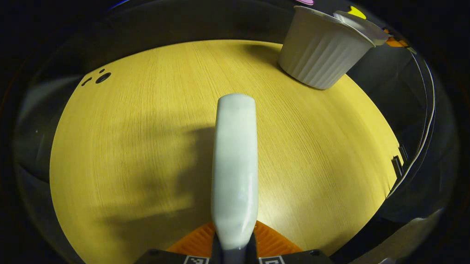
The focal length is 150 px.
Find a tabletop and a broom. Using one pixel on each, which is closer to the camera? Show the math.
Tabletop: at (131, 123), depth ~ 17.5 cm
Broom: at (235, 169), depth ~ 10.1 cm
Comparison: 10.1 < 17.5
Closer: broom
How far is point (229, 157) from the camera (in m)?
0.10
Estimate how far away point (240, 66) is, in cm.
23.8
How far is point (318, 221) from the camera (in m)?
0.16
